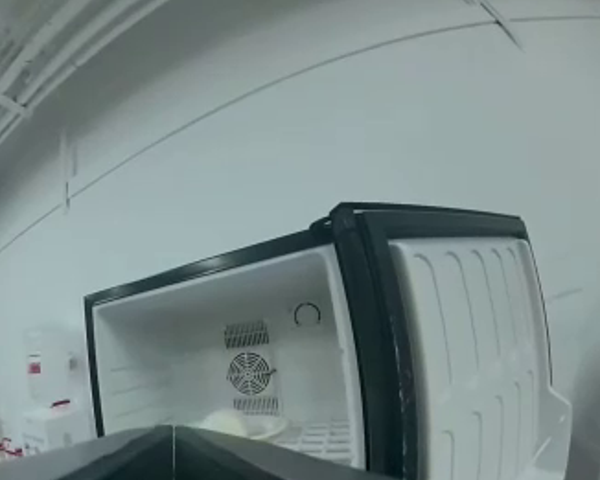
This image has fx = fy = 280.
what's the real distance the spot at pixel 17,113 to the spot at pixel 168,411 about 204.3 centimeters
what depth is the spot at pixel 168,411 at about 44.0 centimeters
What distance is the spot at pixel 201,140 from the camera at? about 120.8 centimeters
